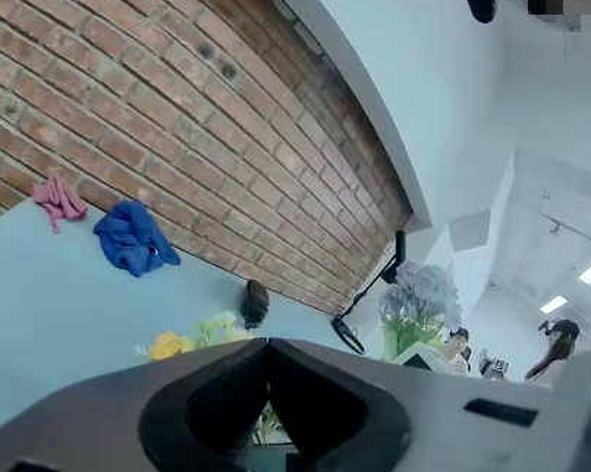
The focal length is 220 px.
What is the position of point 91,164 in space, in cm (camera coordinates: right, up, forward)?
(-43.0, 15.3, 34.3)

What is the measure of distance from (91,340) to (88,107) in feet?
1.48

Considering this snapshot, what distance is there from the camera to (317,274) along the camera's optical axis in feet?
2.95

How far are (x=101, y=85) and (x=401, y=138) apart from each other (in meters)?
0.81

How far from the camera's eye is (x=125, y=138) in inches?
14.44

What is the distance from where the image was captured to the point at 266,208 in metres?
0.64

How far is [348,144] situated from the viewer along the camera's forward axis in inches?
28.26

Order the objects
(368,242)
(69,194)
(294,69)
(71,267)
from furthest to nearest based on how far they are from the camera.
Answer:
(368,242)
(294,69)
(69,194)
(71,267)

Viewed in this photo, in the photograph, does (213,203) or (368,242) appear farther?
(368,242)

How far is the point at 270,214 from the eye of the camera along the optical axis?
2.161 feet

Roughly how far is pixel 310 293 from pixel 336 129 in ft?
2.10

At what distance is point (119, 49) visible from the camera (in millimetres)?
281

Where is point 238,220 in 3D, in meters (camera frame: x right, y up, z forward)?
(-0.160, 0.043, 0.604)

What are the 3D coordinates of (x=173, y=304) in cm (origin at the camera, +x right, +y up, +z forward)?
(-20.3, -11.8, 33.2)

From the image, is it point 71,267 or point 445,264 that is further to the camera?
point 445,264

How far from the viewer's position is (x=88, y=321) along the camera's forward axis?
0.18 meters

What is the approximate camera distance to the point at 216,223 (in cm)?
57.0

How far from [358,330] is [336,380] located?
3.607ft

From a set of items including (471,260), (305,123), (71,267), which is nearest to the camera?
(71,267)

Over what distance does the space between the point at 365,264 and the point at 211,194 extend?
82.0 centimetres

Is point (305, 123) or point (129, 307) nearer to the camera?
point (129, 307)

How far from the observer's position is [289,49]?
18.90 inches

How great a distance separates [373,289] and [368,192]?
50.5 cm
